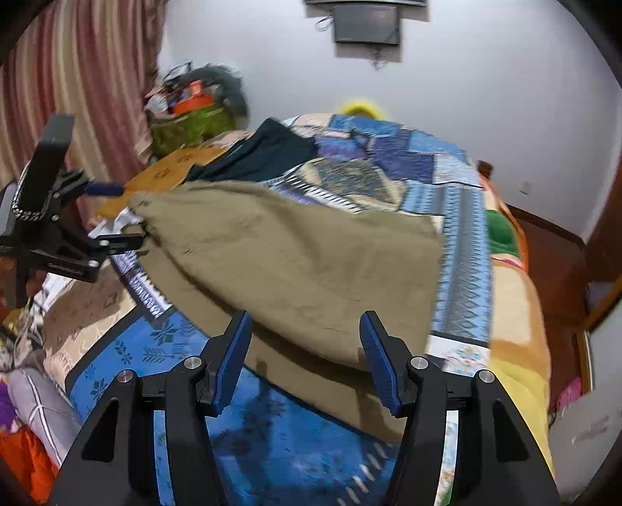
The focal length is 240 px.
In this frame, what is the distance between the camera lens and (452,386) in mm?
65

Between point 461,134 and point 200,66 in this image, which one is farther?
point 200,66

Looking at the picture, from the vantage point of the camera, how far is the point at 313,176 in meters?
0.445

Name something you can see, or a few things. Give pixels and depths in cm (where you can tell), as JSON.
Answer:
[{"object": "green cluttered basket", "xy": [191, 124], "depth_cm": 131.9}, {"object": "pants", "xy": [292, 253], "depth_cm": 21.9}, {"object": "striped curtain", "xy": [89, 85]}, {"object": "screen", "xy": [367, 23]}]

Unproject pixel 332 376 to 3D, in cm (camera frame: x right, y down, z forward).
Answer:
(1.9, 7.9, 14.7)

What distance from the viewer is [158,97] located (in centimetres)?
134.3

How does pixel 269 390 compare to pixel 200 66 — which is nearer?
pixel 269 390

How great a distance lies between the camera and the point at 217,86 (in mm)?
1310

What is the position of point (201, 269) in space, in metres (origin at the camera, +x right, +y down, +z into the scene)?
(-0.081, 0.009, 0.180)

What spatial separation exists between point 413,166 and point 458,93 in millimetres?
1044

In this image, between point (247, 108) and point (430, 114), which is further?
point (247, 108)

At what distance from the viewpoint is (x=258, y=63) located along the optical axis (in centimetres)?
127.2

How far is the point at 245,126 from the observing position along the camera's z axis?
168.3 centimetres

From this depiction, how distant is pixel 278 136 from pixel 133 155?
4.936 ft

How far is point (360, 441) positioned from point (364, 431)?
0.044 ft

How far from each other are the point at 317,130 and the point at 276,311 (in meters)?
0.750

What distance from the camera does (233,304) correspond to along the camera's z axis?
16.5 cm

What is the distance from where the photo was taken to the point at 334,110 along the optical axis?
1.379 metres
